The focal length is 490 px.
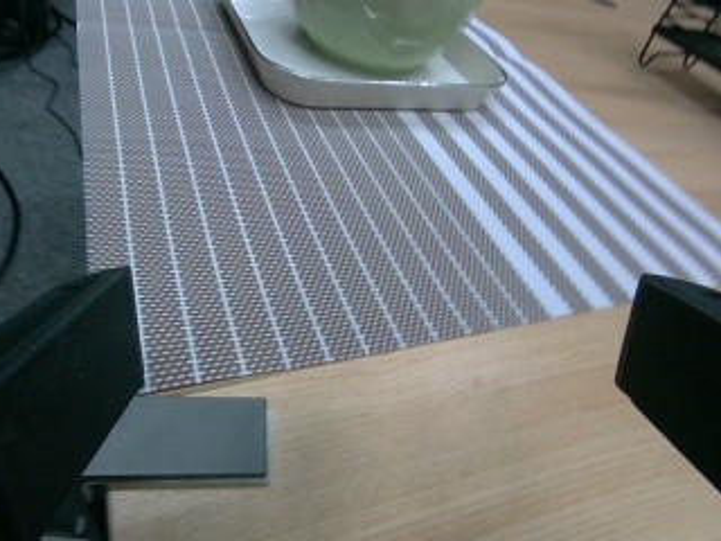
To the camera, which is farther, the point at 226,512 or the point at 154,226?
the point at 154,226

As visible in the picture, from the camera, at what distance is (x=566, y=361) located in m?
0.174

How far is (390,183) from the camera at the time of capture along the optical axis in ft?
0.725

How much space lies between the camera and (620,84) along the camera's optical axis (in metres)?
0.396

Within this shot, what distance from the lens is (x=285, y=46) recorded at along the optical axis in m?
0.286

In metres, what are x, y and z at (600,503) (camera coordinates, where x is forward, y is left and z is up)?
(0.140, -0.067, -0.065)

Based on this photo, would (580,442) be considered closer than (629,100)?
Yes

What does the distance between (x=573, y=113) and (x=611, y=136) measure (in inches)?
1.11

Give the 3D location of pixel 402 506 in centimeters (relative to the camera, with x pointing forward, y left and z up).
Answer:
(12.5, -1.0, -6.0)

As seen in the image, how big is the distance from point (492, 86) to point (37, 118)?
120.9cm

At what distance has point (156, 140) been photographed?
20.1cm

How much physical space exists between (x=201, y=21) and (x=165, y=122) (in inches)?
4.57

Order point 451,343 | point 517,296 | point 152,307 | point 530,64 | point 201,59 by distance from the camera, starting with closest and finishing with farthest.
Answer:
point 152,307
point 451,343
point 517,296
point 201,59
point 530,64

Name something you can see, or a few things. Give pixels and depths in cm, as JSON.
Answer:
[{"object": "striped placemat", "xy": [307, 226], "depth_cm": 18.8}]

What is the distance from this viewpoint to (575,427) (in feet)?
0.511

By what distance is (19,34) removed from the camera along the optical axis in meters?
1.331

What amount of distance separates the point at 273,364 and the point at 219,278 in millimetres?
37

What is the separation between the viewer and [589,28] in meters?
0.493
